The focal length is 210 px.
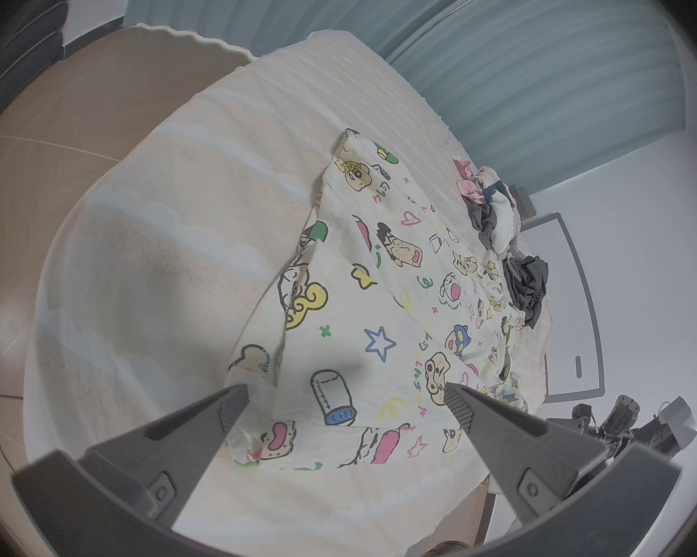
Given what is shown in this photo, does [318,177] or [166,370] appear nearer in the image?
[166,370]

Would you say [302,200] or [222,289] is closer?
[222,289]

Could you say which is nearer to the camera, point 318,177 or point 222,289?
point 222,289

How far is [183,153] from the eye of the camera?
0.110 m

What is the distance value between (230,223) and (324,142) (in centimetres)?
15.7

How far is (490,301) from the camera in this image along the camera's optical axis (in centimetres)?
34.3

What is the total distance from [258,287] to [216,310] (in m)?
0.028

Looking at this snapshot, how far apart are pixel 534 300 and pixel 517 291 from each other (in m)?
0.118

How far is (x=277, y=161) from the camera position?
160 mm

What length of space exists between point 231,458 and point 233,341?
63mm

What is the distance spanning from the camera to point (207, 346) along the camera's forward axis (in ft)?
0.295

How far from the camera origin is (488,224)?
48.9 centimetres

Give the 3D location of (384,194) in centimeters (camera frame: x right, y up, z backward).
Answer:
(4.1, 9.7, -23.0)

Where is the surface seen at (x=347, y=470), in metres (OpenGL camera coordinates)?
(-0.001, -0.131, -0.110)

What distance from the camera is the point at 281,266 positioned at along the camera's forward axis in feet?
0.439

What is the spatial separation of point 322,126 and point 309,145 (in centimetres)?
5.3

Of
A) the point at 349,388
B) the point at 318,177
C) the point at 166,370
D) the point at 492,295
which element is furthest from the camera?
the point at 492,295

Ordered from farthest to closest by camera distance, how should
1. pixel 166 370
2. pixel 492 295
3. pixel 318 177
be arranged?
pixel 492 295 → pixel 318 177 → pixel 166 370

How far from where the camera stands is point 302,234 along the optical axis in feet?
0.502

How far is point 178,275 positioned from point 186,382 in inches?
2.17

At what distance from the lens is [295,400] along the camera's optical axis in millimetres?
95

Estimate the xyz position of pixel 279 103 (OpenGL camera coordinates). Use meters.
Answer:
(-0.077, 0.199, -0.187)

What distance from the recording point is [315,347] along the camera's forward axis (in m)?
0.114
